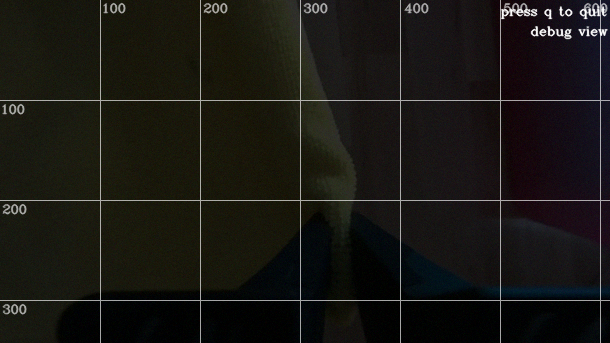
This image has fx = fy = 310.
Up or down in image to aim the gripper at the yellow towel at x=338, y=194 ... up
